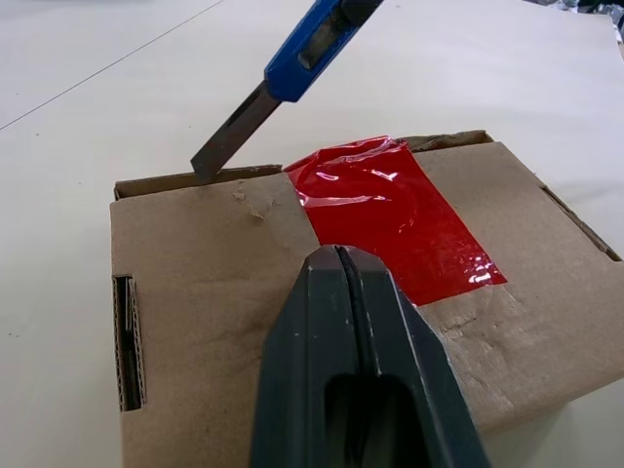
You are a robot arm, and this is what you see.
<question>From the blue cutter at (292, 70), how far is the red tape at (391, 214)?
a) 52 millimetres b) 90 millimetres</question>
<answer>a</answer>
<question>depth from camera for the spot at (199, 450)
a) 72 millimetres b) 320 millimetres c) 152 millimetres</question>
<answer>a</answer>
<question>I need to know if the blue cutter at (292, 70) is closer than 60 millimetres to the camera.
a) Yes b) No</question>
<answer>b</answer>
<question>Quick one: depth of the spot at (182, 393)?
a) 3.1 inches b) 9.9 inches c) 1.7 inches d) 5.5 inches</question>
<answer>a</answer>
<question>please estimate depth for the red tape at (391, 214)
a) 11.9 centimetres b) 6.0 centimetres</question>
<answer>a</answer>
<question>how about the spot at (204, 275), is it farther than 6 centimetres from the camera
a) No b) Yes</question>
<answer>b</answer>
